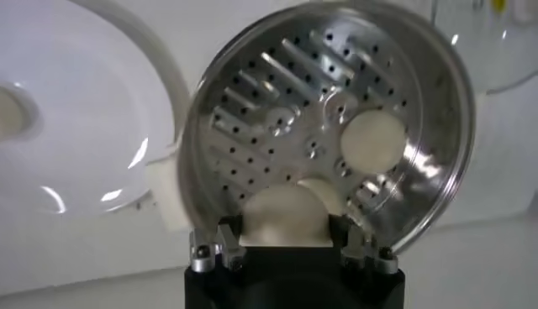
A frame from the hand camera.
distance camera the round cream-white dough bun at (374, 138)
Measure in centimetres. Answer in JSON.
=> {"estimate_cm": 32.2}
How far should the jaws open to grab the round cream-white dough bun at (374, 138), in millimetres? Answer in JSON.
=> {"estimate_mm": 74}
